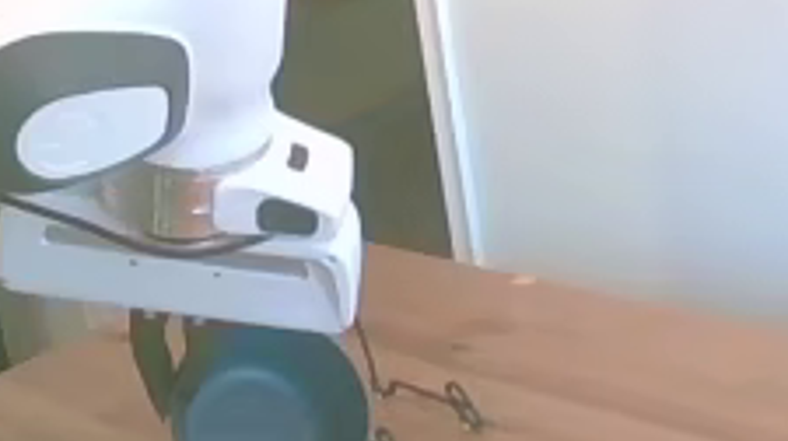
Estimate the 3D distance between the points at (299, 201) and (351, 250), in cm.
4.9
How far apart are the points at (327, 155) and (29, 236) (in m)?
0.162
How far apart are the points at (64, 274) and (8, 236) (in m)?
0.036
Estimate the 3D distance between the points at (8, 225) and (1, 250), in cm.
1.8
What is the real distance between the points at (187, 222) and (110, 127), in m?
0.101
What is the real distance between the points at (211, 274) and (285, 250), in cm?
5.1
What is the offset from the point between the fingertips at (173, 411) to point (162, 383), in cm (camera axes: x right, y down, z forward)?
0.1, -2.3, -2.8
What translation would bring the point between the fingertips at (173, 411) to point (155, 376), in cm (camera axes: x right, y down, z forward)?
-0.3, -2.8, -3.1
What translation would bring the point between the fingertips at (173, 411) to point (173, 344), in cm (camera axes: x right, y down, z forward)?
1.0, -4.7, -4.0
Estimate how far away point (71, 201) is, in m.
0.719
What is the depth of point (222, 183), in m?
0.687
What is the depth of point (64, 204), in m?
0.720
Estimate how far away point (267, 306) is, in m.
0.755
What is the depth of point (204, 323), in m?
0.772
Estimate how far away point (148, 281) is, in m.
0.747
